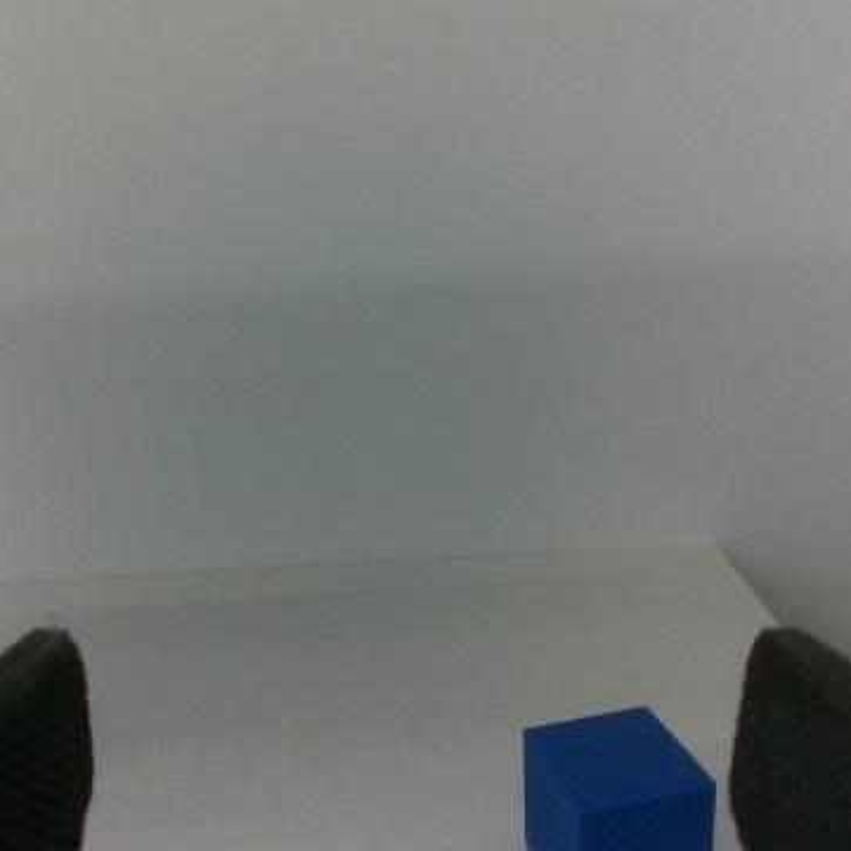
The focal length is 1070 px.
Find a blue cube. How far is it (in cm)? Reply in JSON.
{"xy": [618, 781], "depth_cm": 34.4}
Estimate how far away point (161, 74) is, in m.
0.58
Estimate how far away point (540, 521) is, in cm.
66.7
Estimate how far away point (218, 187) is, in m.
0.60
